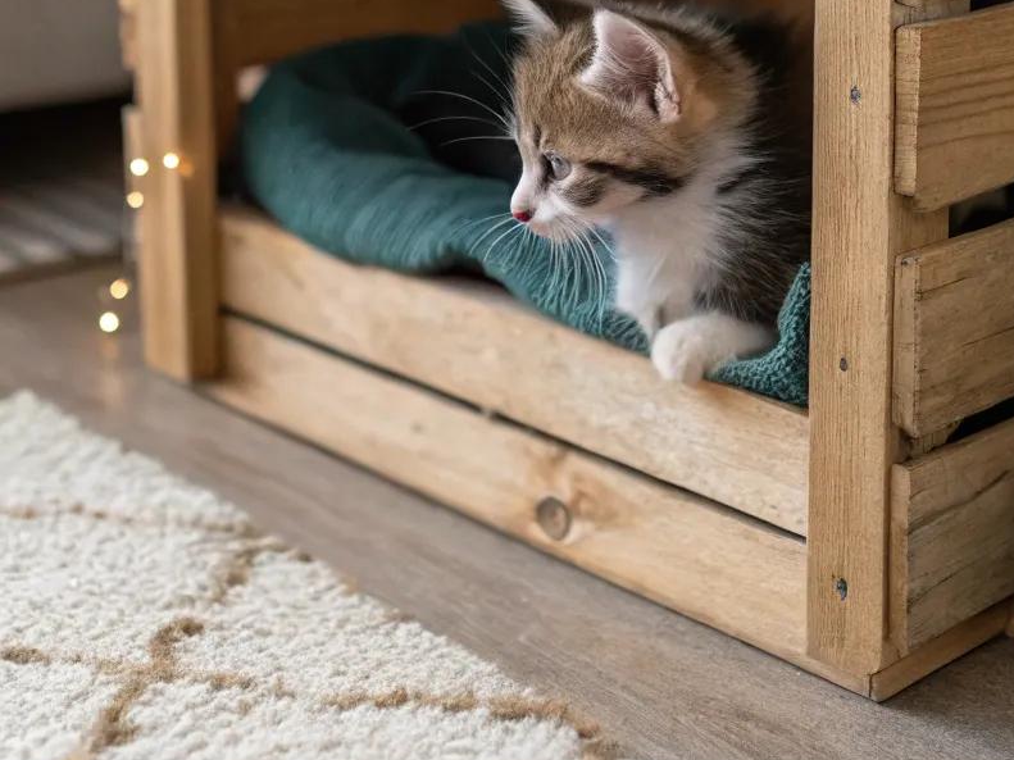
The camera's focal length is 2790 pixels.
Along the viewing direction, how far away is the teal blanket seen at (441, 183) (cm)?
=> 143.5
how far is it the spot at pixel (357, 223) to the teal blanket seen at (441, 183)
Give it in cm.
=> 4.9
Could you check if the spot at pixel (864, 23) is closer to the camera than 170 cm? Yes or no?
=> Yes.
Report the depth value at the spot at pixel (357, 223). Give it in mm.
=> 1440
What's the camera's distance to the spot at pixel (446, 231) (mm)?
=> 1396
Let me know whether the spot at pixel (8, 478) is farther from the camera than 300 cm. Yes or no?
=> No.
